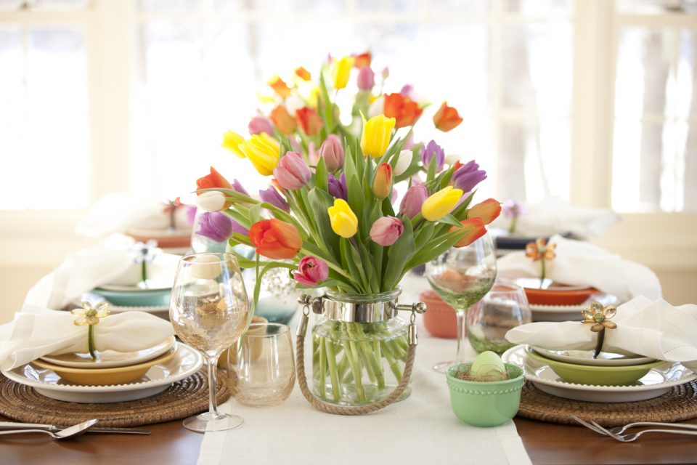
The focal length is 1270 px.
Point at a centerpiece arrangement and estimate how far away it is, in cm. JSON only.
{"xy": [348, 213], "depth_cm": 146.8}
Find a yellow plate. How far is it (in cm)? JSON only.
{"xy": [104, 373], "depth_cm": 157.7}
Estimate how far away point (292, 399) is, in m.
1.633
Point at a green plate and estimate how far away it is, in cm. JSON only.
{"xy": [597, 372], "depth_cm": 158.4}
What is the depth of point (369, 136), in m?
1.549
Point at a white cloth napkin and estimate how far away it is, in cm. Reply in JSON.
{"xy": [587, 270], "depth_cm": 210.5}
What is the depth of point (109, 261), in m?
2.106
